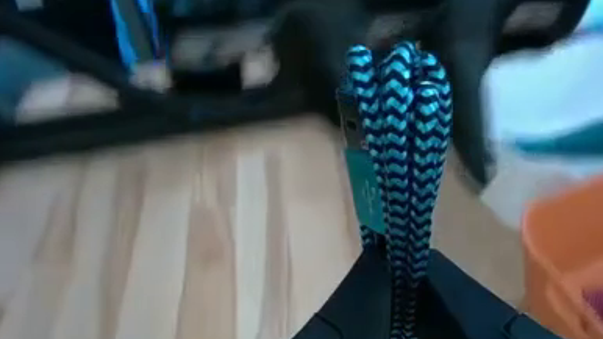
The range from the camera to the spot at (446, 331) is 7.5 centimetres.
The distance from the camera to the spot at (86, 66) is 50.7 centimetres.
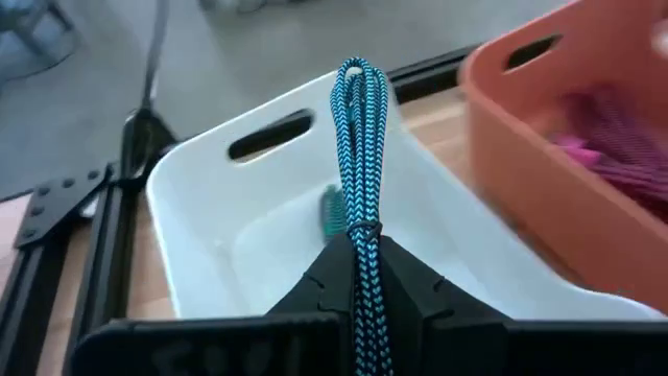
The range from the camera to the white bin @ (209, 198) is 19.9 centimetres.
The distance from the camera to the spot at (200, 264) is 17.2 centimetres.
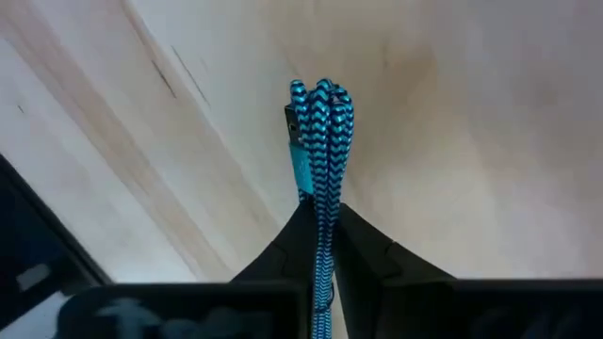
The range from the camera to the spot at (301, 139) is 9.5 centimetres.
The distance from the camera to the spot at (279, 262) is 6.5 centimetres.
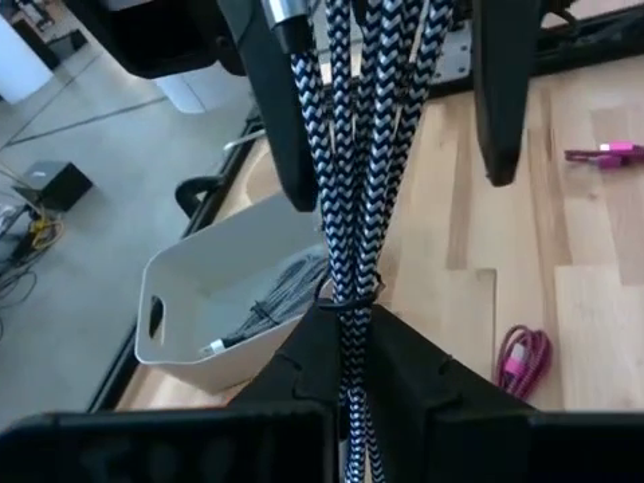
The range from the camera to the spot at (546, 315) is 32.6 centimetres.
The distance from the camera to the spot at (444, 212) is 43.4 centimetres.
